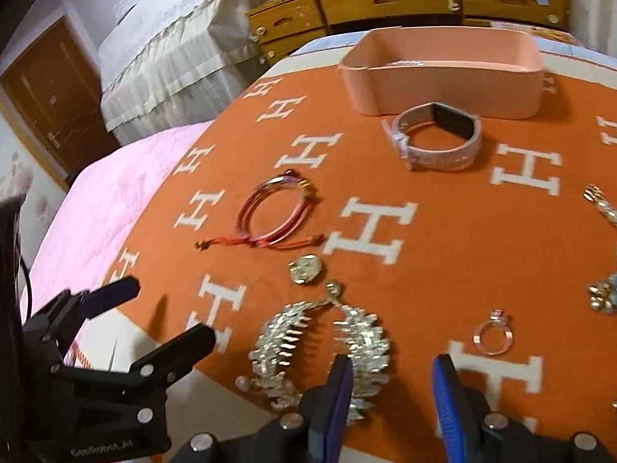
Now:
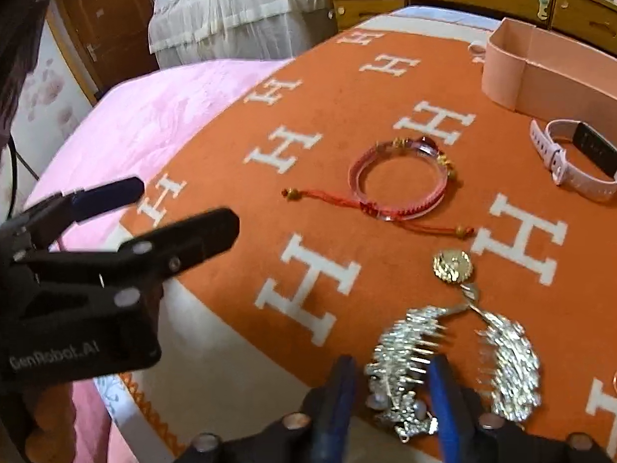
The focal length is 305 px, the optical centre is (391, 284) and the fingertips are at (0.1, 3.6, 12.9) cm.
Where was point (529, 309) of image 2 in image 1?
[374, 289]
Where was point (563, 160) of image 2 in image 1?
[404, 146]
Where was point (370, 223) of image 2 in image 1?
[254, 252]
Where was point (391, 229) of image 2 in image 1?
[268, 252]
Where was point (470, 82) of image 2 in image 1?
[344, 102]
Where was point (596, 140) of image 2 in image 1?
[449, 114]
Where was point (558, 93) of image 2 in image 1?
[407, 85]
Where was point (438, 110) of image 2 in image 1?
[311, 139]
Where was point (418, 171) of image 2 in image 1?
[287, 200]
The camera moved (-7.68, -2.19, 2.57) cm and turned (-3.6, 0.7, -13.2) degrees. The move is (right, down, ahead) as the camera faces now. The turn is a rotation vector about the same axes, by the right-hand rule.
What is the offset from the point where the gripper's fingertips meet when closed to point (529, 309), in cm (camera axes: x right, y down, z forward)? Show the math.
Same point in image 1: (374, 289)
Lens distortion: small
Without the rotation = (374, 289) rotated by (3.6, -0.7, 13.2) degrees = (372, 266)
Disparity in x = 372 - 529 = -157 px
Pixels from centre = 372 - 391 = -19 px
Depth = (focal length × move right - pixels from centre × move ahead) / disparity = (305 × (-7.68) - (-19) × 2.57) / (-157) = (-2342.4 - (-48.83)) / (-157) = -2293.57 / (-157) = 14.6 cm
Right of the camera ≈ 7.1 cm
Down from the camera ≈ 1.3 cm
Offset = (right, down, depth) - fingertips = (7.1, 1.3, 14.6) - (0.1, 3.6, 12.9) = (7.0, -2.3, 1.7) cm
Would closing now pinch that exact spot? no
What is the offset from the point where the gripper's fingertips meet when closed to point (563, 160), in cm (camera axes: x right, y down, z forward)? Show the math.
Same point in image 1: (404, 146)
Lens distortion: too large to triangulate
Depth by eye ≈ 15.2 cm
Right of the camera ≈ 10.4 cm
Down from the camera ≈ -7.5 cm
Offset = (right, down, depth) - fingertips = (10.4, -7.5, 15.2) - (0.1, 3.6, 12.9) = (10.3, -11.1, 2.3) cm
Would closing now pinch that exact spot? no
